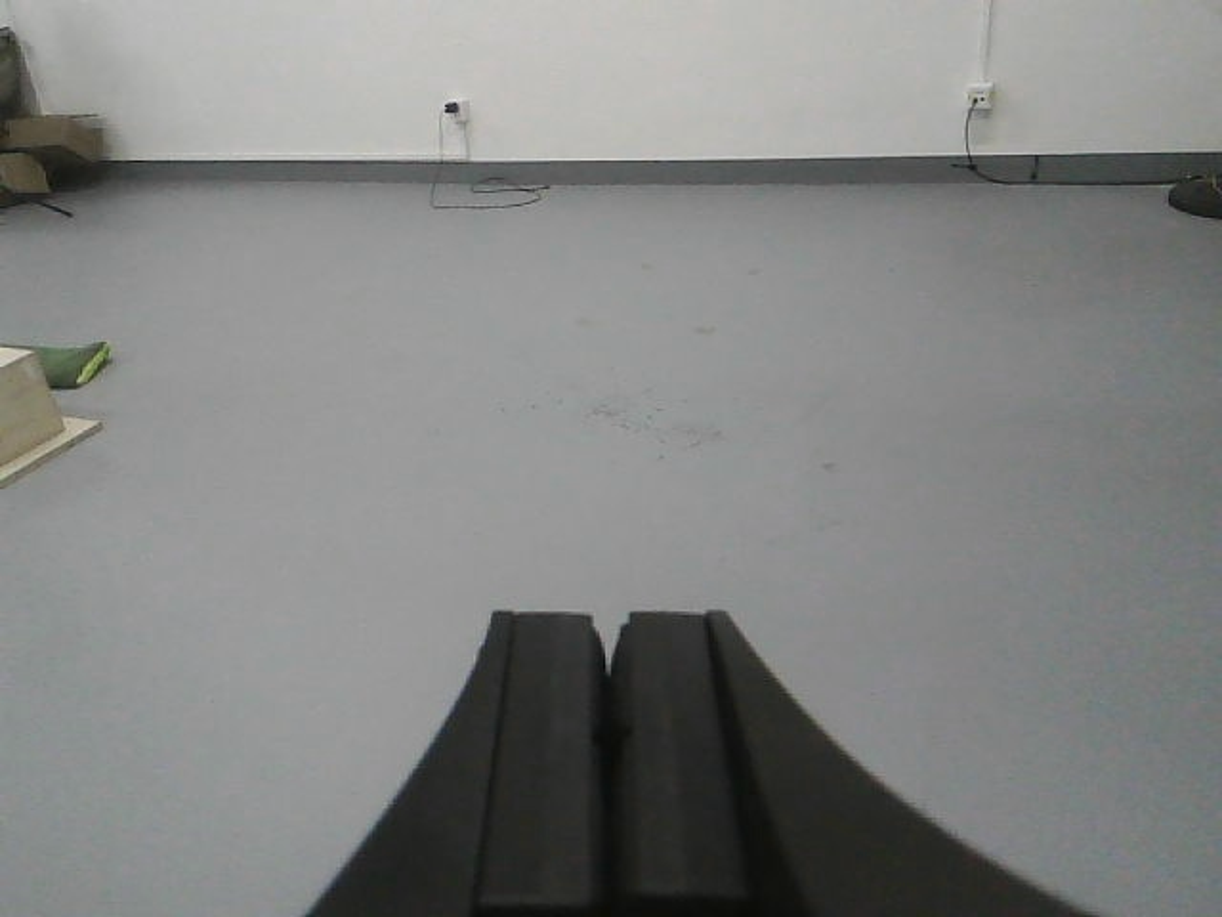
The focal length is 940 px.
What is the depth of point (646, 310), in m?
2.649
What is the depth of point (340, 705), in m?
1.383
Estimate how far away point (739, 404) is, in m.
2.093
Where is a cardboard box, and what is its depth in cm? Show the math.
Pixel: (58, 142)
Endpoints: (51, 115), (51, 169)
Apparent size = 169 − 115 = 54 px
Real size ≈ 25.7 cm
Distance = focal length × real size / apparent size = 940 × 25.7 / 54 = 447.4 cm
